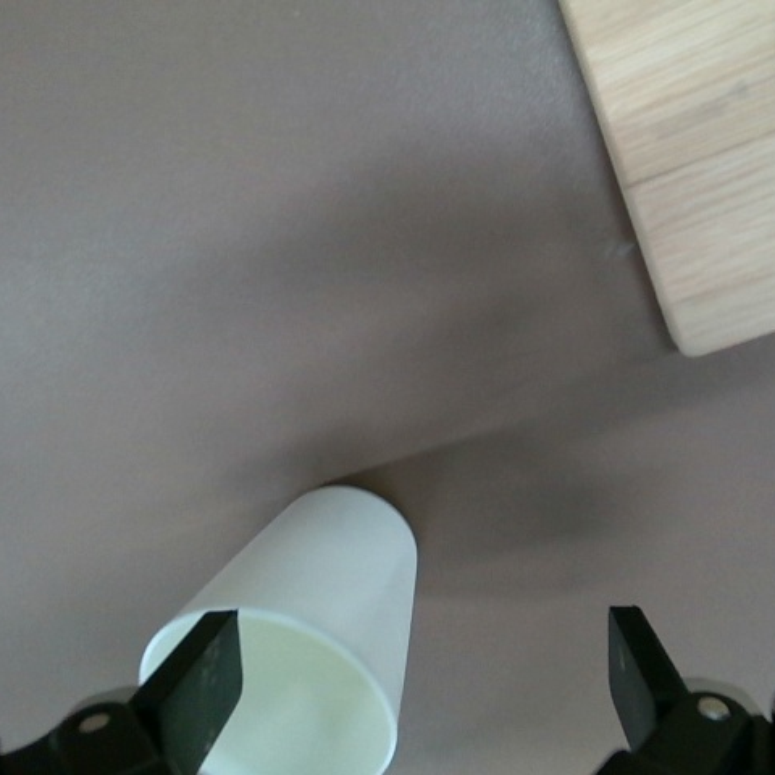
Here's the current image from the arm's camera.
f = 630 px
Determine whether the cup is positioned to the right of the gripper in the frame. Answer yes or no.
No.
Along the direction of approach, how far does the cup lie ahead of the tips? Use cm. Tell me briefly.
2.0 cm more.
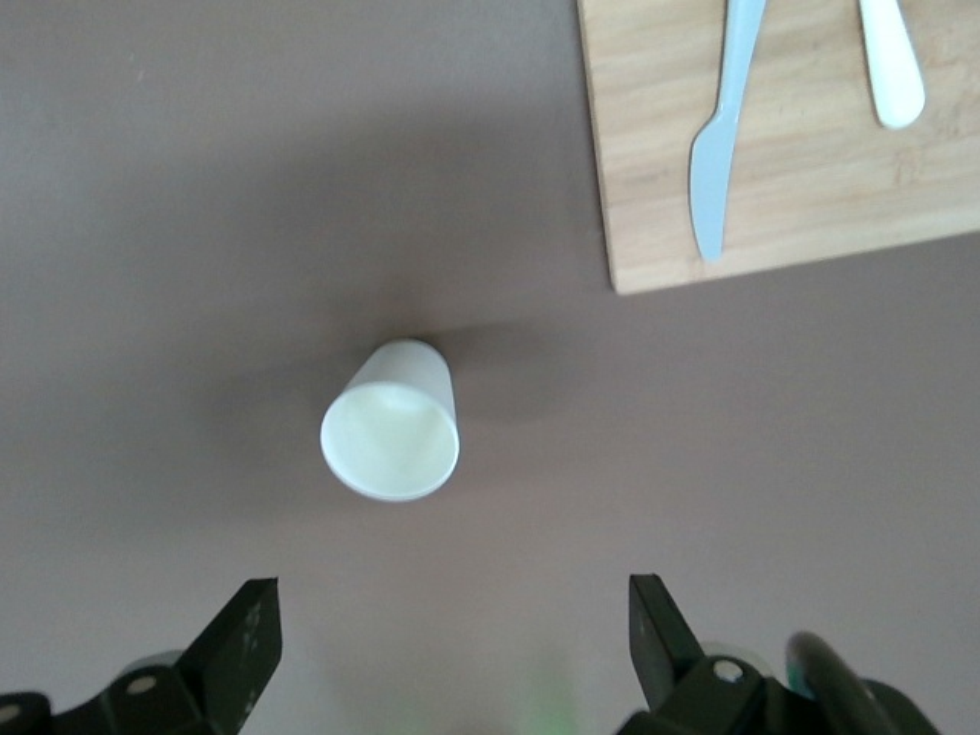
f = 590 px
Determine whether the cup is positioned to the right of the gripper in the frame. Answer yes or no.
No.
Along the direction of approach, how far does the cup lie ahead of the tips? Use cm. Tell me briefly.
22.2 cm more.
